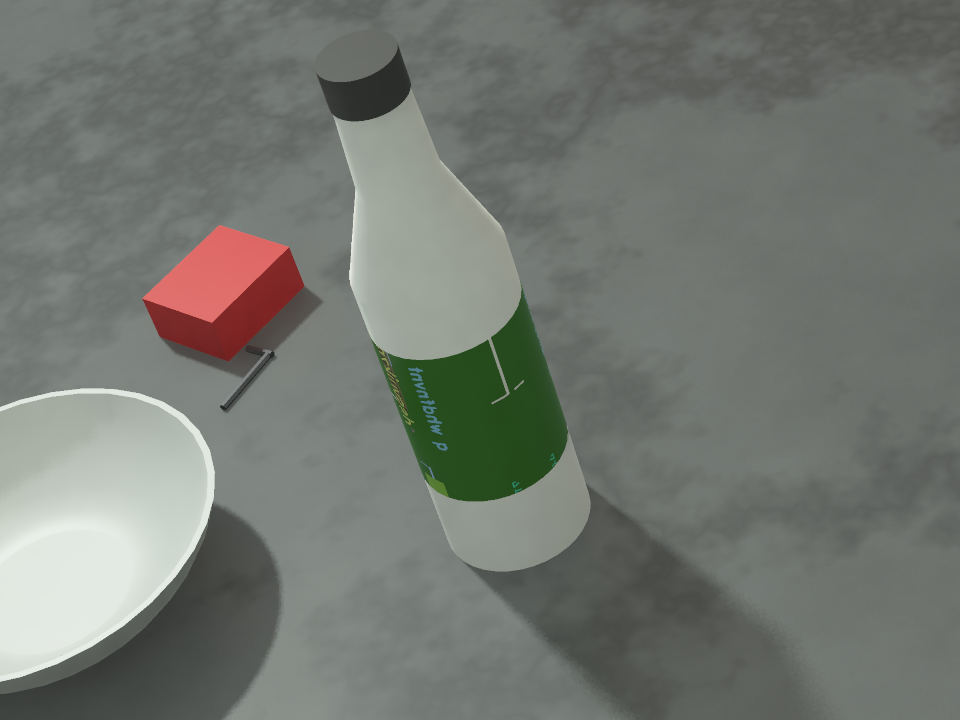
Depth reading at the bottle at (x=450, y=324)? Answer in a sentence.
The bottle at (x=450, y=324) sits about 0.905 m away.
What's the depth of the block at (x=223, y=292) in this frame? Answer in a sentence.
Its depth is about 1.132 m.
Has the hex key at (x=250, y=374) got more than 0.45 m of space between it and the camera? True or false?
True
Calculate the distance from the surface at (x=20, y=246) to the block at (x=223, y=292). Tell me briefly.
Somewhere around 0.160 m.
